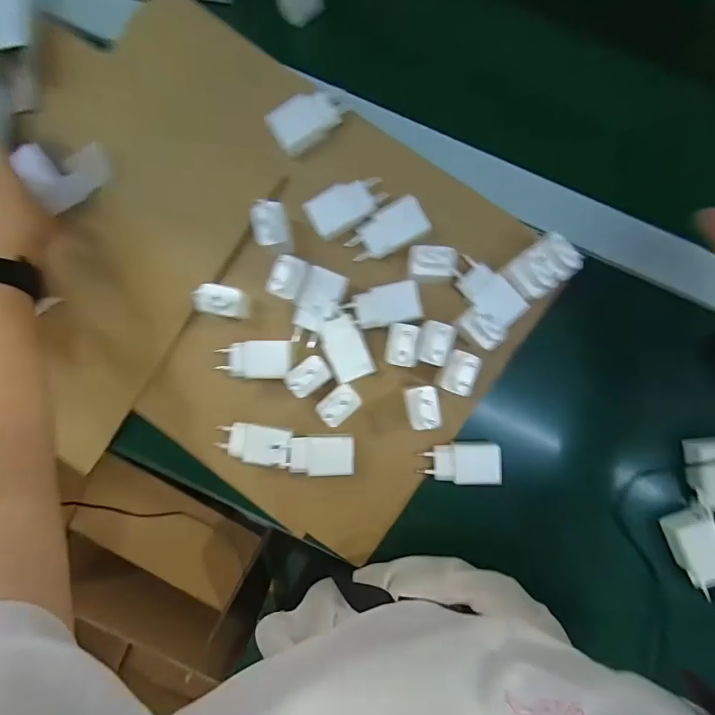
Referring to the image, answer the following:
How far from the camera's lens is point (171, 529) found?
3.396 ft

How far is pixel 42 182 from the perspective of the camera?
403mm

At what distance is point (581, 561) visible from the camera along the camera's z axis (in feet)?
1.55

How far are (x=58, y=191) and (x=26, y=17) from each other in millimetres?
200

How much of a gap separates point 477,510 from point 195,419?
1.206 ft

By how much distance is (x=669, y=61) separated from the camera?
0.55 m

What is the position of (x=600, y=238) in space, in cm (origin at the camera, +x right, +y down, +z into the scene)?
(26.1, -12.8, 46.7)

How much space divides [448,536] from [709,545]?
10.39 inches

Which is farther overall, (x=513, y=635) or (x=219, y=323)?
(x=219, y=323)

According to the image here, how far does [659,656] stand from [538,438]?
0.755ft

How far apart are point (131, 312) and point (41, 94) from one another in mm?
248

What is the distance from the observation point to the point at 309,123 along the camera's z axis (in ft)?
1.42

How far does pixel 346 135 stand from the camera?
1.467ft

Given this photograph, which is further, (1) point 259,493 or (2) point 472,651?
(1) point 259,493

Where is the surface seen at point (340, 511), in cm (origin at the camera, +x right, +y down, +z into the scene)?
(-1.8, 16.5, 44.8)

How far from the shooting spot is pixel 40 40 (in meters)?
0.45

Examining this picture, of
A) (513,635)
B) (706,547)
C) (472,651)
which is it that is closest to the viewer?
(472,651)

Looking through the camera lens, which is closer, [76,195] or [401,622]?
[401,622]

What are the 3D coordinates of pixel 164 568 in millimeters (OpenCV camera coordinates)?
(-474, 517, 1010)

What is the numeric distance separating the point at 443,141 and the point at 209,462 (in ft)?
1.39

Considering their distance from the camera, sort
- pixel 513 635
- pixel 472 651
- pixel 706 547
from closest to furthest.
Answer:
pixel 472 651
pixel 513 635
pixel 706 547

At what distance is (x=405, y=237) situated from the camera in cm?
42.8

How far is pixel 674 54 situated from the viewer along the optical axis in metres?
0.54
